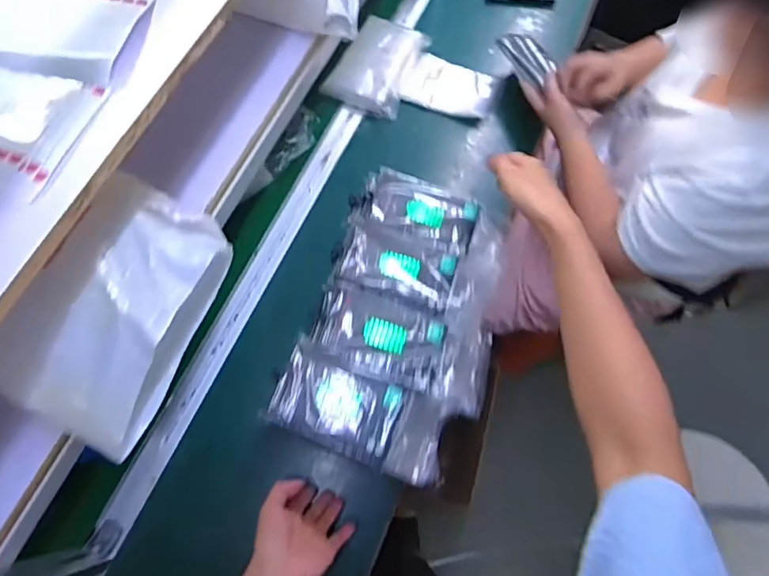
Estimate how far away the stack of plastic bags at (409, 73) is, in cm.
100.1
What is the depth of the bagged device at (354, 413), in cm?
59.3
